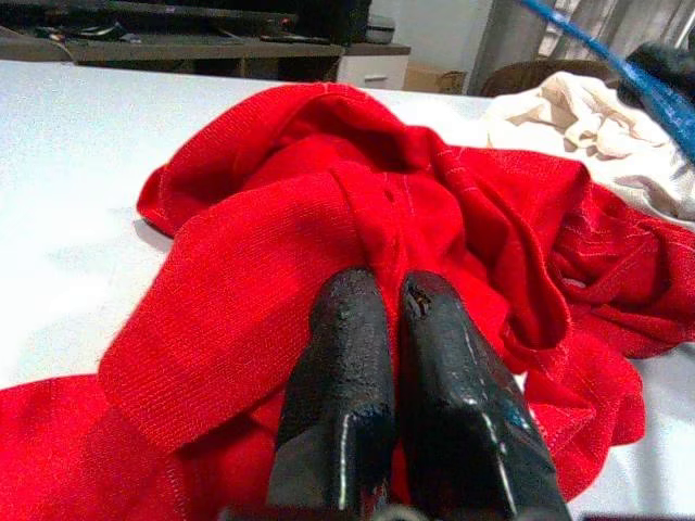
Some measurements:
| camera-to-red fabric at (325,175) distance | 11.0 centimetres. |
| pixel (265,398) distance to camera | 9.3 centimetres. |
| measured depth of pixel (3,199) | 24.7 centimetres. |
